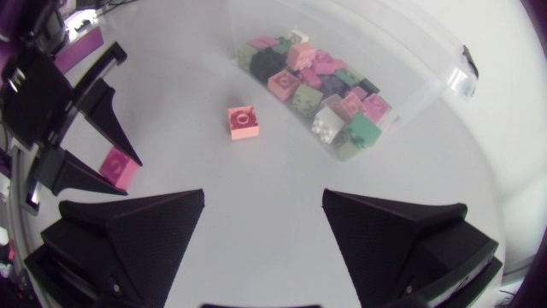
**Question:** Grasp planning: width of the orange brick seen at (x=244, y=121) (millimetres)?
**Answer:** 31mm

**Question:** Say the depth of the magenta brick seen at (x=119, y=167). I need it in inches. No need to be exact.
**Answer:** 6in

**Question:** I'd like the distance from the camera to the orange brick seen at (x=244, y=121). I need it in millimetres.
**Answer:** 221mm

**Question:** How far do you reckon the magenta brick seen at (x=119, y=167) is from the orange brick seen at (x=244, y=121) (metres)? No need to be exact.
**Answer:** 0.14m

